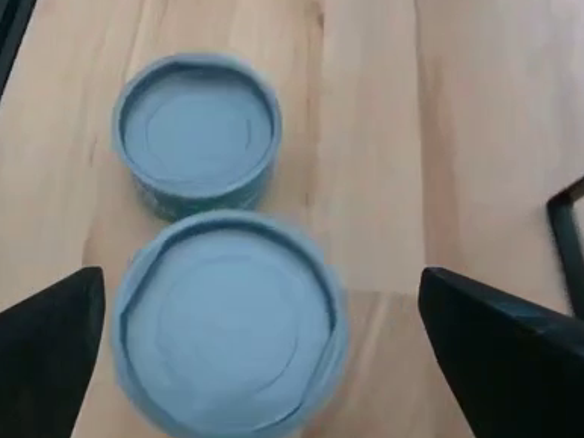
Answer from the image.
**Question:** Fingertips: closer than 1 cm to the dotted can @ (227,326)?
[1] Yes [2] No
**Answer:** [2] No

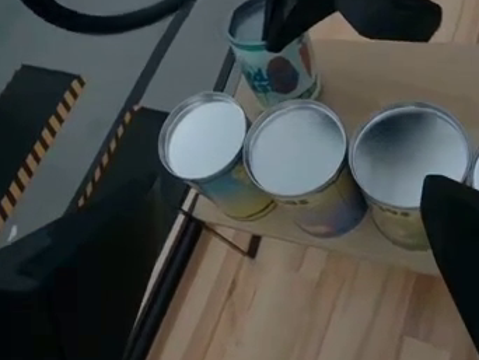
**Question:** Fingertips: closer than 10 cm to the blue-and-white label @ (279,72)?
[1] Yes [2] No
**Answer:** [2] No

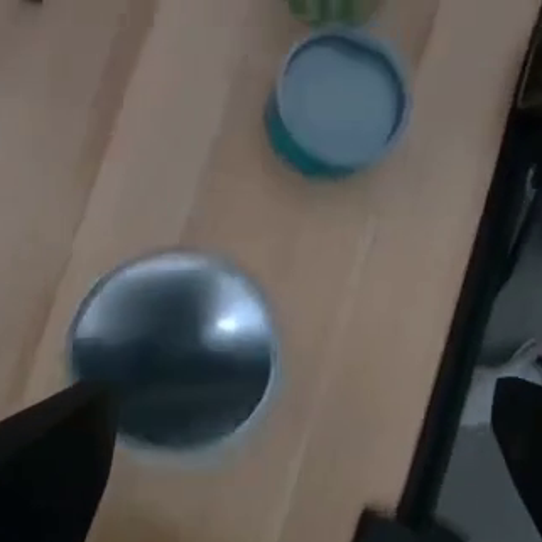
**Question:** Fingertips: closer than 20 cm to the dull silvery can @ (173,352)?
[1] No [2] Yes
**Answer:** [2] Yes

